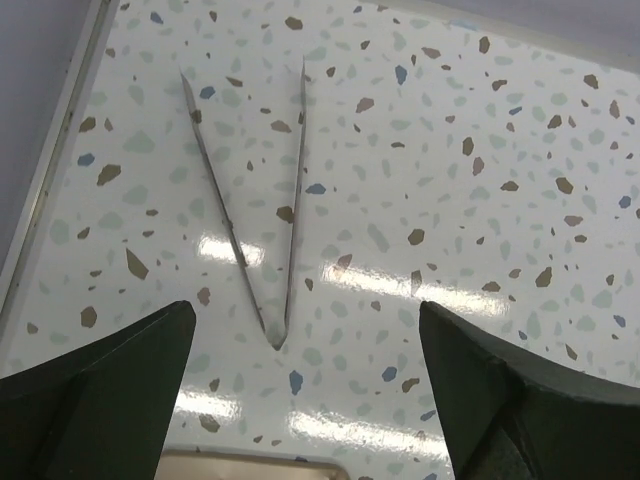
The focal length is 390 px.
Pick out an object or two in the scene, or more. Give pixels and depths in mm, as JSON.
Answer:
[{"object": "worktop", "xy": [450, 200], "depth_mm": 397}]

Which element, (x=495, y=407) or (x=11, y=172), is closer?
(x=495, y=407)

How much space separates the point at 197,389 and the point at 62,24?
0.384 m

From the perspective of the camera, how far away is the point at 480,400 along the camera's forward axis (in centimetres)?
9.3

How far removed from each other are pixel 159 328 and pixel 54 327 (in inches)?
12.11

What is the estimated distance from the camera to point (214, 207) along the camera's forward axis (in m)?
0.374

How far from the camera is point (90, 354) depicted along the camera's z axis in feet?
0.297

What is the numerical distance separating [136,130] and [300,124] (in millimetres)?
160

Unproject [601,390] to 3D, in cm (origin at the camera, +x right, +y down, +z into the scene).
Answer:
(4.9, 2.6, 6.8)

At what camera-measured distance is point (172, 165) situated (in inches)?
14.77

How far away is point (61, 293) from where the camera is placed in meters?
0.352

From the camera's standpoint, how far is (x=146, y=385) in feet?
0.352

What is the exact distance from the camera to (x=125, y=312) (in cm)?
35.5

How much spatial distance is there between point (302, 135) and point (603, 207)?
32.8cm

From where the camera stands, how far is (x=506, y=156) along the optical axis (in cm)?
40.9

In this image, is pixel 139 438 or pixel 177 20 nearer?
pixel 139 438

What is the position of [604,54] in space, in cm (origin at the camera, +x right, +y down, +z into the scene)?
(31.6, -21.5, 43.8)

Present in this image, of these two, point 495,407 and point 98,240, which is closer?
point 495,407
